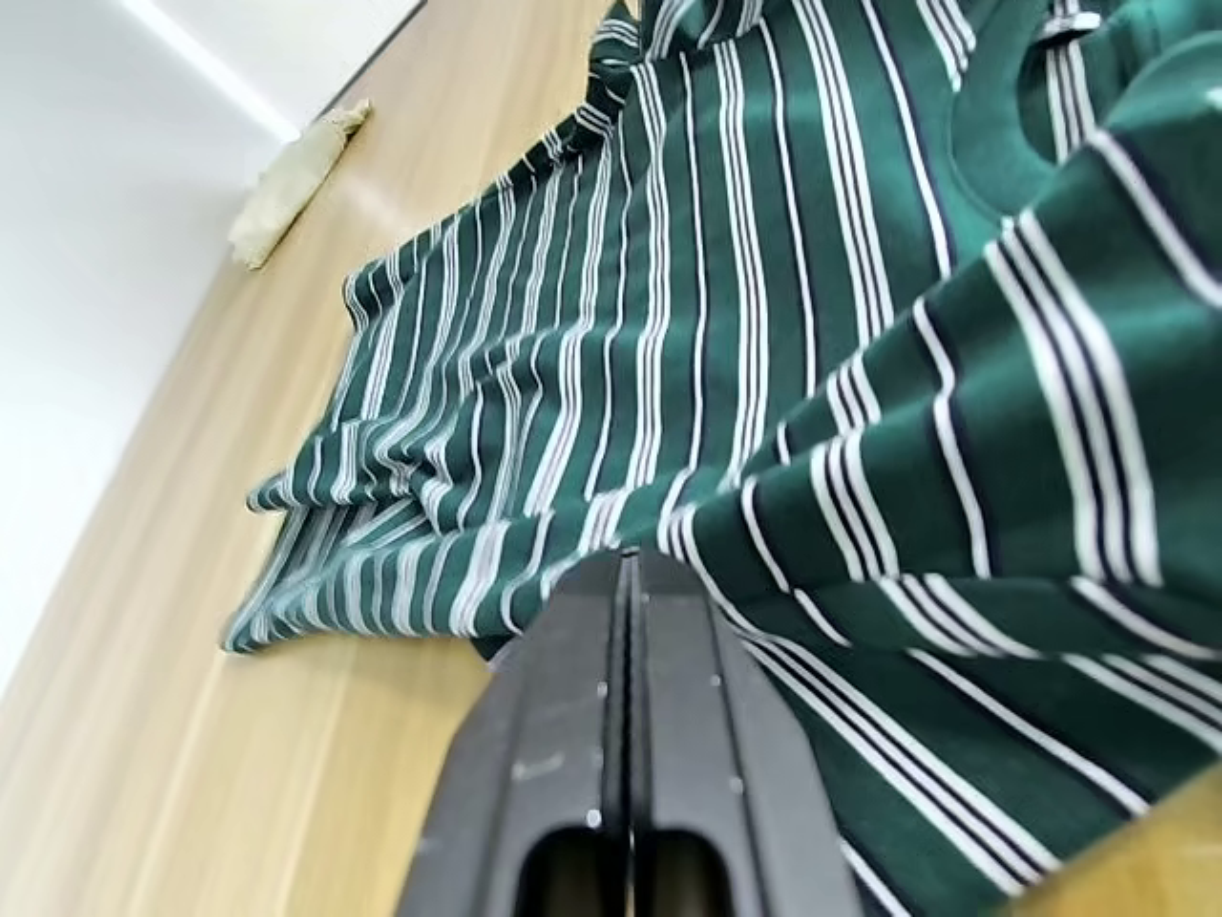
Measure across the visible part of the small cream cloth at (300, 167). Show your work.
Real span ≈ 20.4 cm
Edges: (233, 259), (343, 109)
Span in pixels = √((343 - 233)² + (259 - 109)²) = 186 px
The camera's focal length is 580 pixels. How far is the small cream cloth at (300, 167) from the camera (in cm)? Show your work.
Depth = focal length · real span / span in pixels = 580 · 20.4 / 186 = 63.6 cm
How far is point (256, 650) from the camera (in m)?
0.29
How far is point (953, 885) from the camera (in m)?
0.10
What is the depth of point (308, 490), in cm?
29.6
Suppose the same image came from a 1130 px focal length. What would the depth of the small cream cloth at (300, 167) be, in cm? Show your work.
Depth = focal length · real span / span in pixels = 1130 · 20.4 / 186 = 123.9 cm
